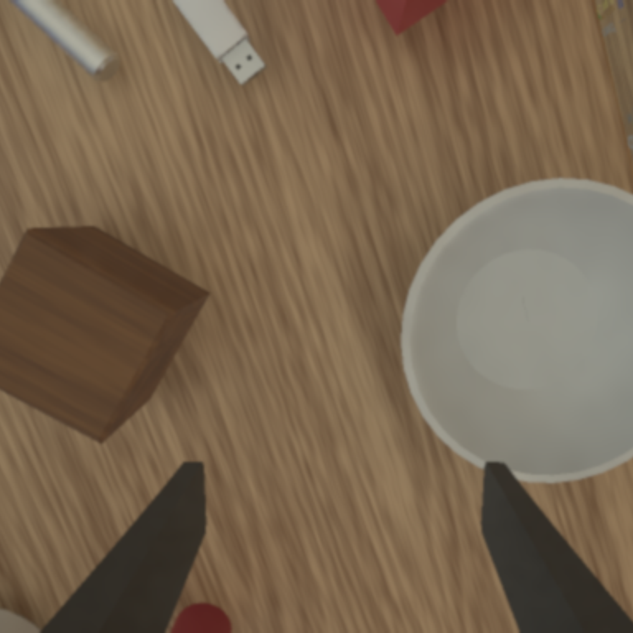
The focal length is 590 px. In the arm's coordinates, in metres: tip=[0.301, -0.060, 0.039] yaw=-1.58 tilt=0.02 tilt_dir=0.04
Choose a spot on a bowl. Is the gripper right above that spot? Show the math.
Bowl: at (556, 330)
Going straight down, the gripper lands at: (346, 361)
Offset right in the picture ≈ 0.088 m
Offset up in the picture ≈ 0.015 m
Picture right, in the arm's axes = (cos(yaw), sin(yaw)) = (cos(-1.58), sin(-1.58)) = (-0.009, -1.000)
Picture up, in the arm's axes = (-sin(yaw), cos(yaw)) = (1.000, -0.009)
Move = offset right × picture right + offset up × picture up = 0.088 × (-0.009, -1.000) + 0.015 × (1.000, -0.009) = (0.014, -0.088) m
Target = tip + move = (0.301, -0.060) + (0.014, -0.088) = (0.315, -0.148) m
Length of the move = √(0.014² + (-0.088)²) = 0.089 m
Lined up (within 0.02 m)? 0.089 ≥ 0.02, so no
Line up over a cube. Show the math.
Cube: at (81, 328)
Going straight down, the gripper lands at: (346, 361)
Offset right in the picture ≈ -0.086 m
Offset up in the picture ≈ 0.023 m
Picture right, in the arm's axes = (cos(yaw), sin(yaw)) = (cos(-1.58), sin(-1.58)) = (-0.009, -1.000)
Picture up, in the arm's axes = (-sin(yaw), cos(yaw)) = (1.000, -0.009)
Move = offset right × picture right + offset up × picture up = -0.086 × (-0.009, -1.000) + 0.023 × (1.000, -0.009) = (0.024, 0.086) m
Target = tip + move = (0.301, -0.060) + (0.024, 0.086) = (0.325, 0.026) m
Length of the move = √(0.024² + 0.086²) = 0.089 m
Lined up to begin with (within 0.02 m)? 0.089 ≥ 0.02, so no
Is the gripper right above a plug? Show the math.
Plug: at (223, 37)
Going straight down, the gripper lands at: (346, 361)
Offset right in the picture ≈ -0.046 m
Offset up in the picture ≈ 0.126 m
Picture right, in the arm's axes = (cos(yaw), sin(yaw)) = (cos(-1.58), sin(-1.58)) = (-0.009, -1.000)
Picture up, in the arm's axes = (-sin(yaw), cos(yaw)) = (1.000, -0.009)
Move = offset right × picture right + offset up × picture up = -0.046 × (-0.009, -1.000) + 0.126 × (1.000, -0.009) = (0.126, 0.045) m
Target = tip + move = (0.301, -0.060) + (0.126, 0.045) = (0.427, -0.015) m
Length of the move = √(0.126² + 0.045²) = 0.134 m
Lined up (within 0.02 m)? 0.134 ≥ 0.02, so no
